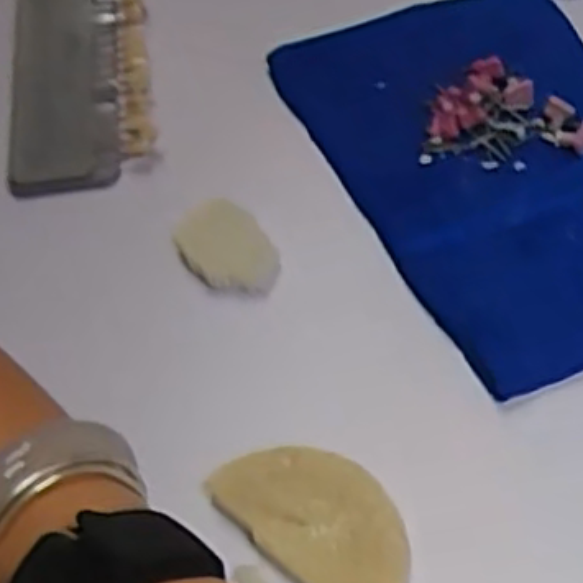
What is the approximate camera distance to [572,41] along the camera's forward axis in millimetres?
493

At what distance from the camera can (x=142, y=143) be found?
456 millimetres

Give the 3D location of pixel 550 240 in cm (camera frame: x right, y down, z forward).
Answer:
(10.5, -2.1, 39.7)

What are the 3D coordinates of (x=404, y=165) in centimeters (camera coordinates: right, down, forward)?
(5.1, -5.7, 44.2)

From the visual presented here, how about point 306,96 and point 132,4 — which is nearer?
point 306,96

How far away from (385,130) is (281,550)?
0.212m

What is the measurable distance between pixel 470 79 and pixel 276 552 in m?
0.238

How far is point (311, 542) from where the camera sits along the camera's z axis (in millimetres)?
324

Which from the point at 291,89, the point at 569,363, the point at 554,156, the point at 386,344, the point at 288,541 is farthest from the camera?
the point at 386,344

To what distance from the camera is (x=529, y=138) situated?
43.9 cm

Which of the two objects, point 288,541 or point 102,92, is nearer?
point 288,541

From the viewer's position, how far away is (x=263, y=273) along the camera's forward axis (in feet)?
1.314

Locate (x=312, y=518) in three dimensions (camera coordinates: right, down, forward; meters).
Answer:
(0.007, 0.076, 0.327)

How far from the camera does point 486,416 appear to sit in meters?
0.596

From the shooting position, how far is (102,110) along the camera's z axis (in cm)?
48.3

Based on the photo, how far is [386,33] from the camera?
19.16 inches

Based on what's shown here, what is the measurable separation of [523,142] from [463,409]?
0.707 ft

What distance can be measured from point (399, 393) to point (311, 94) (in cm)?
21.8

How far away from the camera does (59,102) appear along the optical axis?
19.25 inches

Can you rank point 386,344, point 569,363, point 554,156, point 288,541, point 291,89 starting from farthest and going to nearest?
point 386,344, point 291,89, point 554,156, point 569,363, point 288,541

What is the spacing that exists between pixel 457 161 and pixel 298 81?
93 mm

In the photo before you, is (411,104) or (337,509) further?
(411,104)

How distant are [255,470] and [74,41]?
0.917 ft
